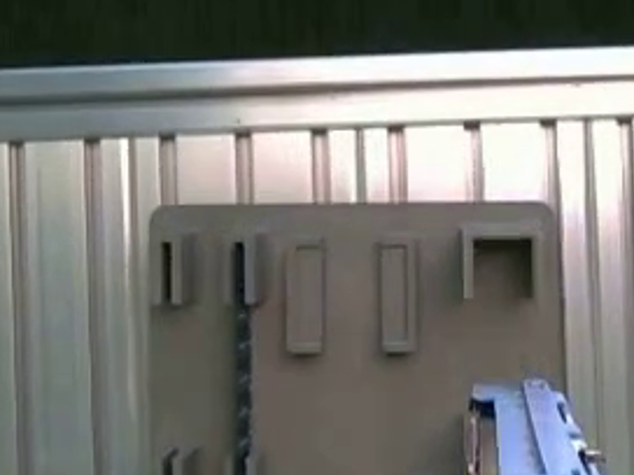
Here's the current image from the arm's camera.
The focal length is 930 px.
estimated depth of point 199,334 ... 48.6 centimeters
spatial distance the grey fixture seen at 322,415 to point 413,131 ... 15.2 centimeters
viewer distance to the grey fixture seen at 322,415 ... 47.7 centimeters
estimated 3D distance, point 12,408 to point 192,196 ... 14.4 centimeters
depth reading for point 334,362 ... 47.5 centimeters
